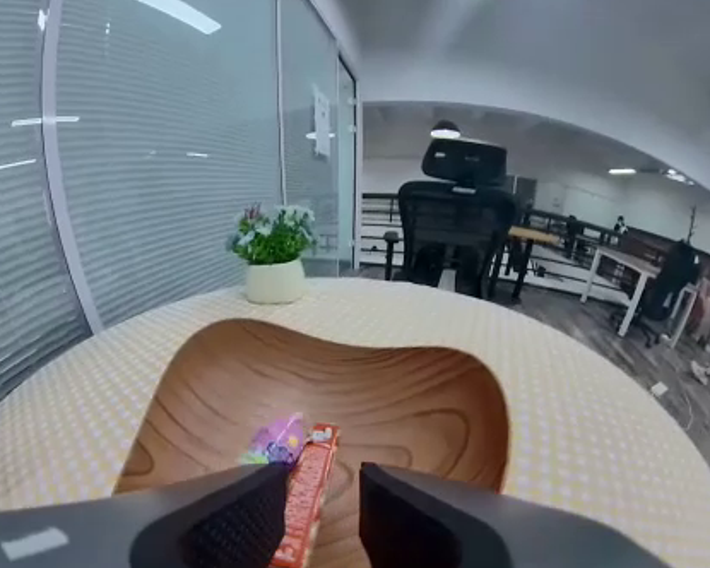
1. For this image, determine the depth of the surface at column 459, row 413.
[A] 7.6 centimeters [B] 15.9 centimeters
B
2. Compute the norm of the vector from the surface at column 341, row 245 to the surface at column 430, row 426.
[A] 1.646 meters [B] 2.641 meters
B
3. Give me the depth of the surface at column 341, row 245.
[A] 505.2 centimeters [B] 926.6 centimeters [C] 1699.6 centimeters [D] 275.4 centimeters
D
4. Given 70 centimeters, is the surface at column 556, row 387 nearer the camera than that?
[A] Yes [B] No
A
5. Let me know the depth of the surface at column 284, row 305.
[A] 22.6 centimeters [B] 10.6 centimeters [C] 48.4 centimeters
C
